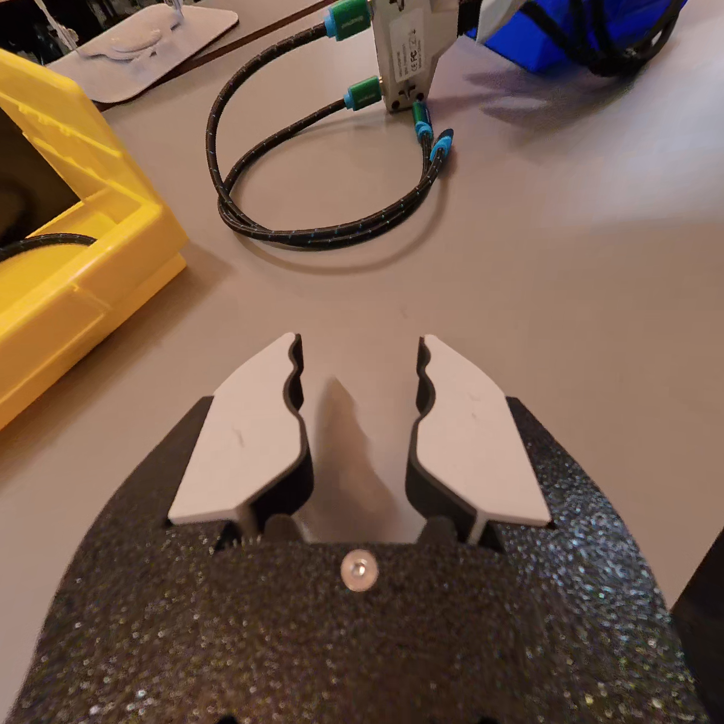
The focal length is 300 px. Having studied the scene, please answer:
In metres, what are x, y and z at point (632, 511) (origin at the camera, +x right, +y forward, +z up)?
(0.121, 0.136, -0.067)

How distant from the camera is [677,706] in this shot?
0.130 ft

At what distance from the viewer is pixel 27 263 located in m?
0.227

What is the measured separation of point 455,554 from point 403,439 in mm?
107

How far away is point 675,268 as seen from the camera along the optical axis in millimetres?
187

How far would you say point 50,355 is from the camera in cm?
16.1

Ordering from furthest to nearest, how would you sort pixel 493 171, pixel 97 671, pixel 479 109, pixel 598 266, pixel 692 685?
pixel 479 109 > pixel 493 171 > pixel 598 266 > pixel 692 685 > pixel 97 671

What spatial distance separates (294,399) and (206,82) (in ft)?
1.395

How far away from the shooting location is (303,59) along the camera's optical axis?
34.0 centimetres

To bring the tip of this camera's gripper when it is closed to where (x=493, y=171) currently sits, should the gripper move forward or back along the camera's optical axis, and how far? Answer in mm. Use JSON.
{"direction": "forward", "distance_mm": 95}

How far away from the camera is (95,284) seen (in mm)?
161

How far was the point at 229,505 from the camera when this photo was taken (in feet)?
0.204

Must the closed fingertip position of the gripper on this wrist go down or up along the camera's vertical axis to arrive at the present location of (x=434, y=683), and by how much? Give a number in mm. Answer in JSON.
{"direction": "down", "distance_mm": 51}

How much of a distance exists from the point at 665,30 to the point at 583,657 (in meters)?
0.467

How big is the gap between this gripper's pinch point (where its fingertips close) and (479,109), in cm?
27.5

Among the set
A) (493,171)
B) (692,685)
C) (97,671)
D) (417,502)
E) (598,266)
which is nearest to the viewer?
(97,671)

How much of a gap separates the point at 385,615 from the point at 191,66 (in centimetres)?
53.2

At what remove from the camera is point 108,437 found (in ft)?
0.558

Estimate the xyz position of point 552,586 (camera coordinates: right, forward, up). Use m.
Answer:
(0.032, 0.050, -0.037)

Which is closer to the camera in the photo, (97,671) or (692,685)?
(97,671)

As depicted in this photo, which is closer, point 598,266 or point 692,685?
point 692,685

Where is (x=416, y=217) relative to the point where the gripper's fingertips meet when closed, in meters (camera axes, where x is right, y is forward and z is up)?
(0.040, 0.080, 0.096)

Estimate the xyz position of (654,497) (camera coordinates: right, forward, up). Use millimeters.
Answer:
(132, 137, -61)

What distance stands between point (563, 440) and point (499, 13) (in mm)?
286

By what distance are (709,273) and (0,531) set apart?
1.368 feet

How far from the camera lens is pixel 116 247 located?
161mm

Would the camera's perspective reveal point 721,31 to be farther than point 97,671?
Yes
